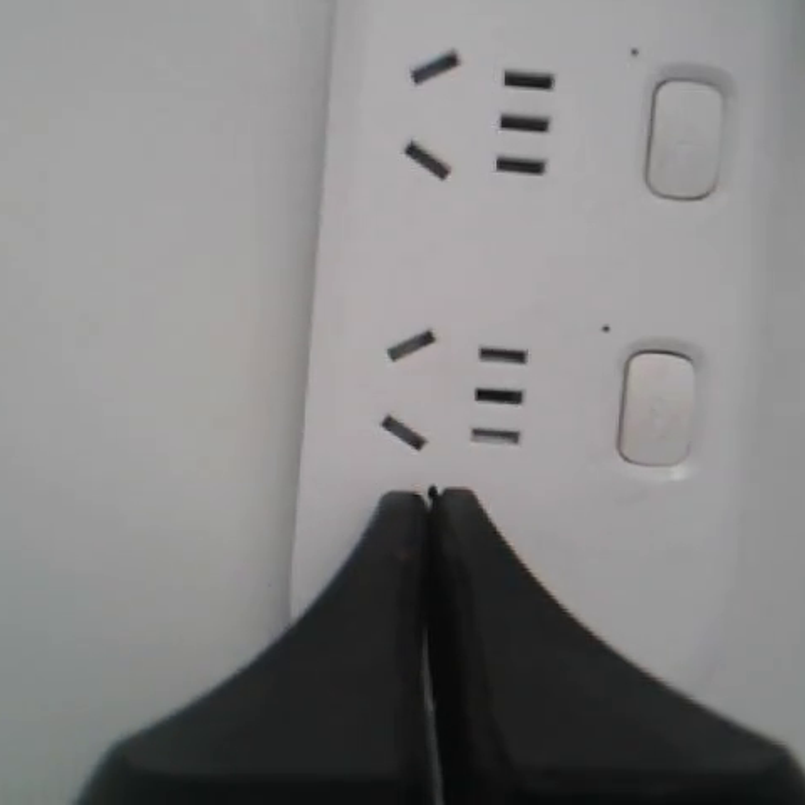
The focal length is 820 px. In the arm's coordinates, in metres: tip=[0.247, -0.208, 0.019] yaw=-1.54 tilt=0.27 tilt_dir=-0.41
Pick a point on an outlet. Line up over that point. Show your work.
Outlet: at (549, 168)
Going straight down, the gripper lands at: (407, 512)
Gap right in the image ~ 0.021 m
Gap up in the image ~ 0.060 m
Image right, in the arm's axes = (cos(yaw), sin(yaw)) = (cos(-1.54), sin(-1.54)) = (0.031, -1.000)
Image up, in the arm's axes = (-sin(yaw), cos(yaw)) = (1.000, 0.031)
Move = gap right * image right + gap up * image up = 0.021 * (0.031, -1.000) + 0.060 * (1.000, 0.031) = (0.061, -0.019) m
Target = tip + move = (0.247, -0.208) + (0.061, -0.019) = (0.308, -0.227) m
Distance to move = sqrt(0.061**2 + (-0.019)**2) = 0.064 m
Lined up before the move (within 0.02 m)? 0.064 >= 0.02, so no
